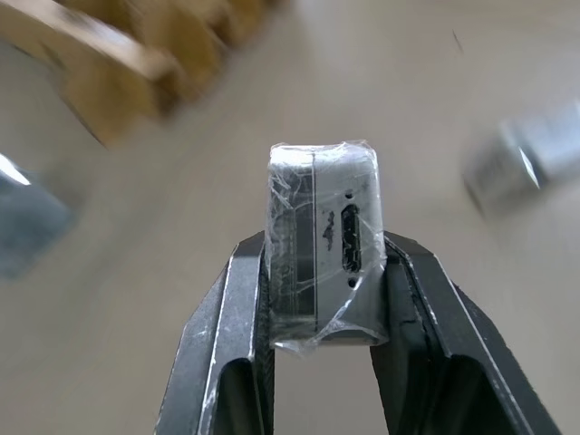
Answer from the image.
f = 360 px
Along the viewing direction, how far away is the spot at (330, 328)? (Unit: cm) 7.1 cm.
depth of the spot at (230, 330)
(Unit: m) 0.062 m.
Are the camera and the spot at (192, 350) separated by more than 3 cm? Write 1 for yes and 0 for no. 1
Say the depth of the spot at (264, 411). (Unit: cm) 6.2 cm.
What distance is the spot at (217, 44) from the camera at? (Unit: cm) 18.0 cm.
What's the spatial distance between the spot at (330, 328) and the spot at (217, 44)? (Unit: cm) 16.0 cm.
